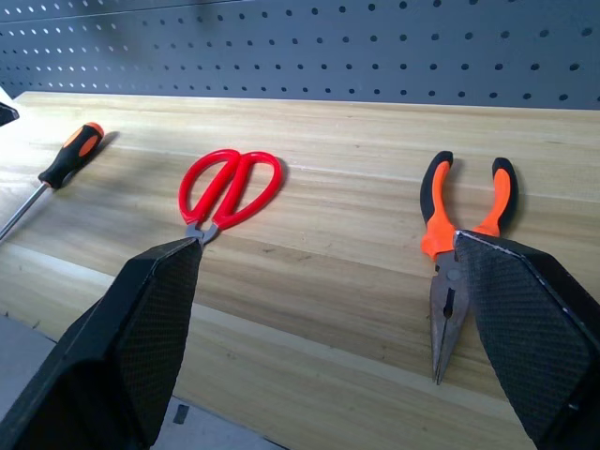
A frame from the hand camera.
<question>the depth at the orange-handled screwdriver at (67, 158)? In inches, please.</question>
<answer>15.1 inches</answer>
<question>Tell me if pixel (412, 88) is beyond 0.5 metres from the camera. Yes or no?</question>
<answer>No</answer>
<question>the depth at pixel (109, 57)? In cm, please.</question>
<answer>46.0 centimetres</answer>
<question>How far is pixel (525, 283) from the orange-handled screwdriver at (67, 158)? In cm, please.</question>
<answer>43.0 centimetres</answer>
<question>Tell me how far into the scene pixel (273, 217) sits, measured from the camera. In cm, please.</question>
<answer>29.2 centimetres</answer>
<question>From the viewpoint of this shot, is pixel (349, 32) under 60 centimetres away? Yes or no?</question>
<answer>Yes</answer>
